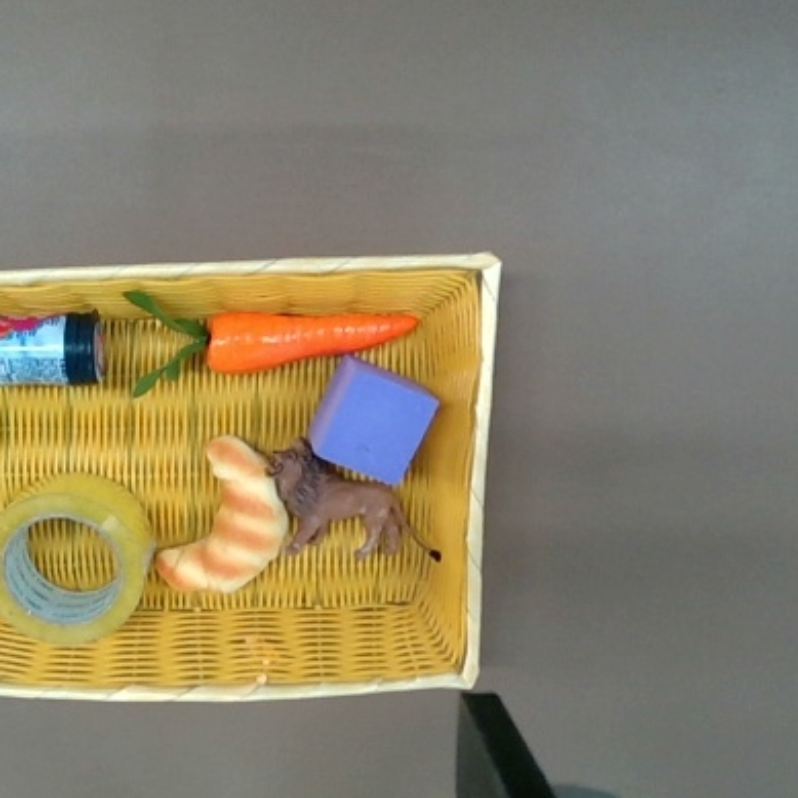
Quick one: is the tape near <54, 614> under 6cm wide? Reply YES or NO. NO.
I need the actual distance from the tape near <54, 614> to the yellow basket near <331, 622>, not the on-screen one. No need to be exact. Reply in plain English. They're about 20cm apart.
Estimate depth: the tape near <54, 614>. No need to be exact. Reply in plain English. That's 55cm.
